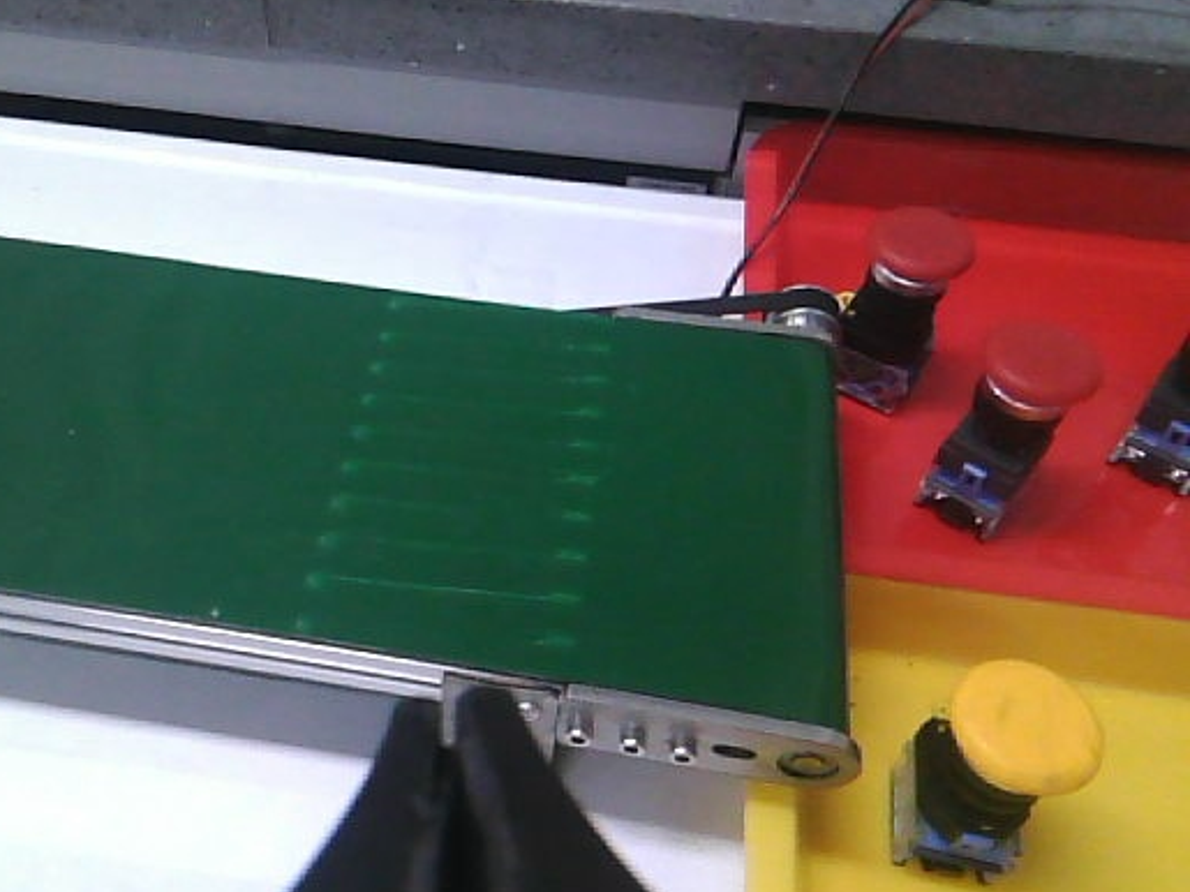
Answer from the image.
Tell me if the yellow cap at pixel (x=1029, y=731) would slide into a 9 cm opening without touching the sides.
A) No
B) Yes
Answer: B
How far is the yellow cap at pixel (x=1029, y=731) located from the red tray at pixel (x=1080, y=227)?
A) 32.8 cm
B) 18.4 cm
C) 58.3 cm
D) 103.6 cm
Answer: A
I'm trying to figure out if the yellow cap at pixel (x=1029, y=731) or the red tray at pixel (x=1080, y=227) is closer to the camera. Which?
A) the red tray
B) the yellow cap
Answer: B
